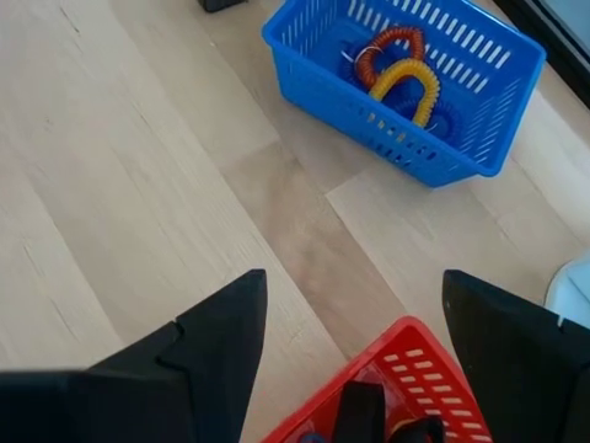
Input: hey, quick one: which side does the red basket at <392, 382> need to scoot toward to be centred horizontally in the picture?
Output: left
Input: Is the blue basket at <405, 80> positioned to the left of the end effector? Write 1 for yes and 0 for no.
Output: 0
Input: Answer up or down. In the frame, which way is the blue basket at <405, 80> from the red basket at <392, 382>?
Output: up
